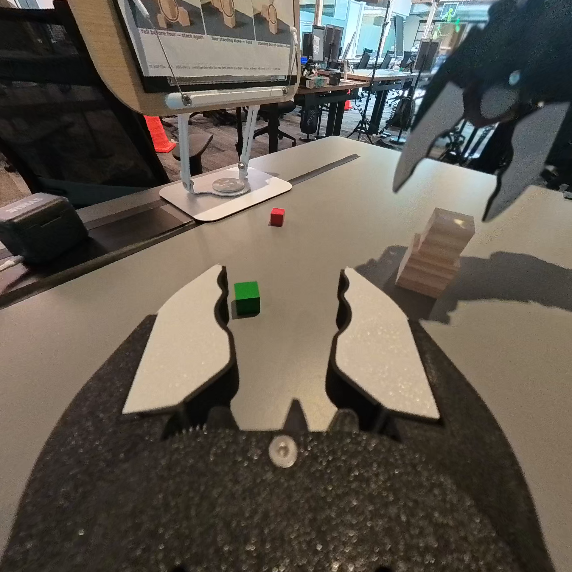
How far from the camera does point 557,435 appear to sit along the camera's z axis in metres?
0.191

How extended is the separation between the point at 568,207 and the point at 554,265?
28.6cm

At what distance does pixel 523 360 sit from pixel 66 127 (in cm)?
100.5

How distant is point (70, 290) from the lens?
272mm

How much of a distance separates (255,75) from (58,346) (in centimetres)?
43.8

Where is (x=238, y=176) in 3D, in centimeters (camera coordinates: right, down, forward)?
(-10.4, -23.9, 52.3)

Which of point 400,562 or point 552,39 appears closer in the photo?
point 400,562

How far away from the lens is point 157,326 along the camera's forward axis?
0.083 metres

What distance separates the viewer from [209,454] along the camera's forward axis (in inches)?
1.91

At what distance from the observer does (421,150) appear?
0.225 m

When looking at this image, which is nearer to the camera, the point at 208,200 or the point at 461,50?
the point at 461,50

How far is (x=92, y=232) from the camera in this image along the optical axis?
0.354m

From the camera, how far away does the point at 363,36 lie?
16.323 ft

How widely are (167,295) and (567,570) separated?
0.363 metres

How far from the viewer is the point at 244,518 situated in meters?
0.041

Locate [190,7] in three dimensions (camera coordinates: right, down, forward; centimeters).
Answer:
(-11.0, -32.2, 27.7)

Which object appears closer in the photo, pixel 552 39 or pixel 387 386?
pixel 387 386
